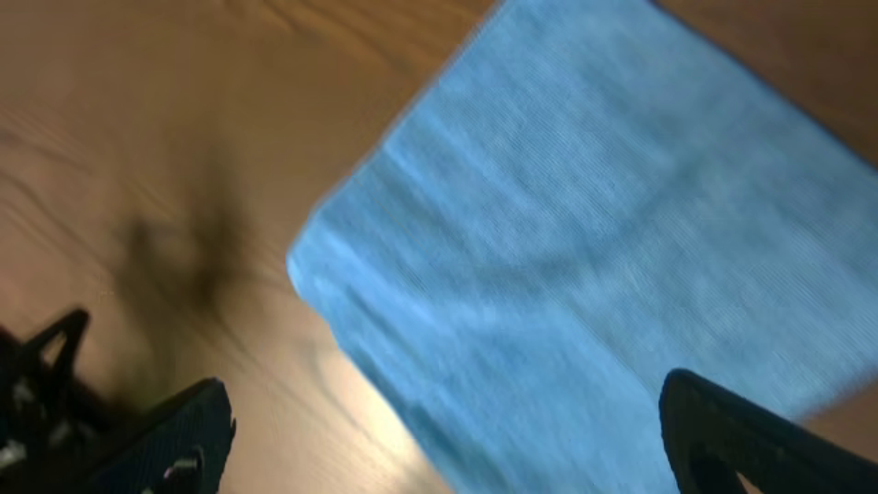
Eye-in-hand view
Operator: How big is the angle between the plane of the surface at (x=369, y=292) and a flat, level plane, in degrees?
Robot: ~1 degree.
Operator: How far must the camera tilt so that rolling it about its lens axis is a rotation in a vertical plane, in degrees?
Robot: ~73 degrees.
